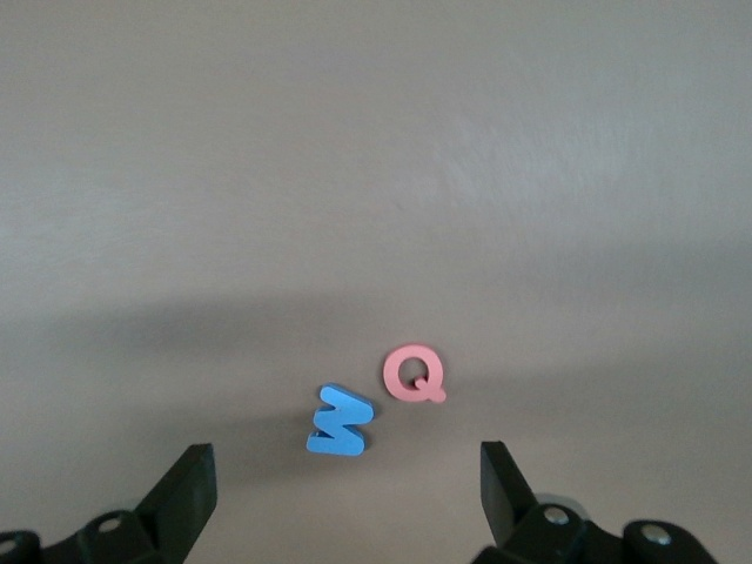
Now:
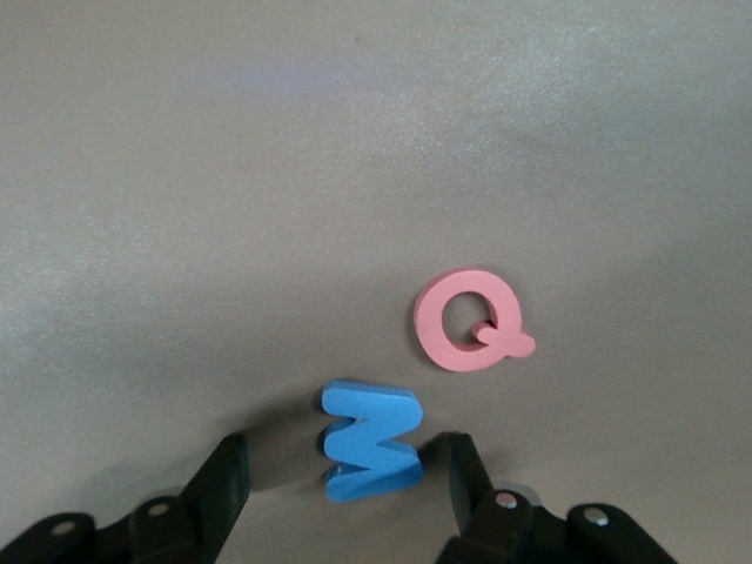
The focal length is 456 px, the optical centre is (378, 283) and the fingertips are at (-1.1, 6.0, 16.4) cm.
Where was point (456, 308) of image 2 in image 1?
[409, 364]
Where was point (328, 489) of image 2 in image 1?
[307, 442]
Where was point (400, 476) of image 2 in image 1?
[350, 447]
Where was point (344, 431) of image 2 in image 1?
[327, 413]
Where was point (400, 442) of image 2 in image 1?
[355, 428]
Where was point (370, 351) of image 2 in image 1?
[355, 374]
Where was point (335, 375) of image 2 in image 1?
[331, 380]
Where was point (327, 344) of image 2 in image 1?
[332, 362]
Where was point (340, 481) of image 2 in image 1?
[316, 440]
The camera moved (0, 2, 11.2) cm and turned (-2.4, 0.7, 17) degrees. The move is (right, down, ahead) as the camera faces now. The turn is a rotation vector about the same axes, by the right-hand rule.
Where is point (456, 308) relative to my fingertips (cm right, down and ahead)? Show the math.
Same point in image 1: (409, 364)
Lens distortion: small
With the camera's turn undone = (409, 364) rotated by (2.4, -0.7, -17) degrees = (423, 333)
Parallax in x = 423 - 456 = -33 px
Pixels from centre = 423 - 378 = 45 px
Depth = (focal length * move right - pixels from centre * move ahead) / parallax = (456 * 0 - 45 * 11.2) / (-33) = (0 - 504) / (-33) = -504 / (-33) = 15.3 cm
Right of the camera = (x - centre x) * depth / focal length = (456 - 378) * 15.3 / 456 = 2.6 cm
Down from the camera = (y - centre y) * depth / focal length = (308 - 283) * 15.3 / 456 = 0.8 cm
Offset = (right, down, depth) - fingertips = (2.6, 0.8, 15.3) - (-1.1, 6.0, 16.4) = (3.7, -5.2, -1.1) cm
Is that point where the fingertips would close? no
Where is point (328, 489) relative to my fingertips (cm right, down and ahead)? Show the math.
Same point in image 1: (307, 442)
Lens distortion: small
With the camera's turn undone = (307, 442) rotated by (2.4, -0.7, -17) degrees = (349, 436)
Parallax in y = 436 - 489 = -53 px
Pixels from centre = 436 - 283 = 153 px
Depth = (focal length * move down - pixels from centre * move ahead) / parallax = (456 * 2 - 153 * 11.2) / (-53) = (912 - 1713.6) / (-53) = -801.6 / (-53) = 15.1 cm
Right of the camera = (x - centre x) * depth / focal length = (328 - 378) * 15.1 / 456 = -1.7 cm
Down from the camera = (y - centre y) * depth / focal length = (489 - 283) * 15.1 / 456 = 6.8 cm
Offset = (right, down, depth) - fingertips = (-1.7, 6.8, 15.1) - (-1.1, 6.0, 16.4) = (-0.6, 0.8, -1.3) cm
Is that point where the fingertips would close? yes
